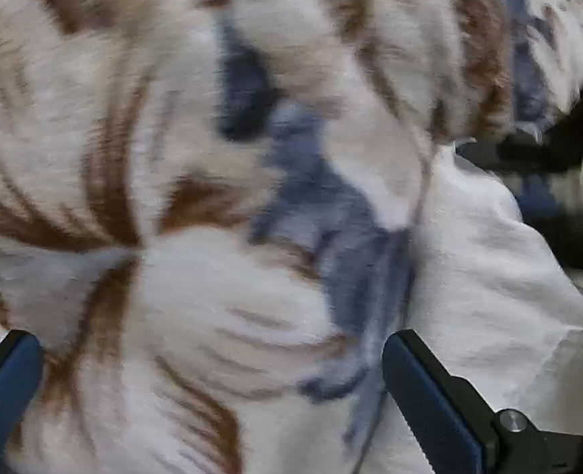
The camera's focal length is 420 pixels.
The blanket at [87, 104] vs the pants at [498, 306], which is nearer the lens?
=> the blanket
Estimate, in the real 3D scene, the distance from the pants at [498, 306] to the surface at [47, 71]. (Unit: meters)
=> 0.189 meters
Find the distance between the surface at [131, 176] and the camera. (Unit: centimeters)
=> 10.8 centimeters
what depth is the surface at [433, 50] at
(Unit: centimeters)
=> 15.7 centimeters
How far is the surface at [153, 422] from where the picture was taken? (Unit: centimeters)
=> 11.4 centimeters
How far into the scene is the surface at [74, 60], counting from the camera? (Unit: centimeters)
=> 9.5 centimeters
